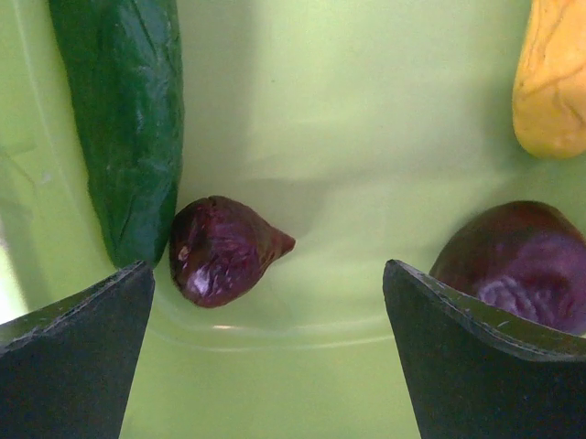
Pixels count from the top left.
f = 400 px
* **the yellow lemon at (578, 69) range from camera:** 17.2 centimetres
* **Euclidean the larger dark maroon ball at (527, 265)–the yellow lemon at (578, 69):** 8.6 centimetres
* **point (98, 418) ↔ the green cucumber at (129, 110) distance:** 10.1 centimetres
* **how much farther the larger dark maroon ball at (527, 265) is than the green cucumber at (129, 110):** 4.5 centimetres
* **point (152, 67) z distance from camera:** 13.8 centimetres
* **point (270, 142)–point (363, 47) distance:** 6.2 centimetres
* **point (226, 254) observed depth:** 16.9 centimetres
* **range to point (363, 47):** 18.7 centimetres
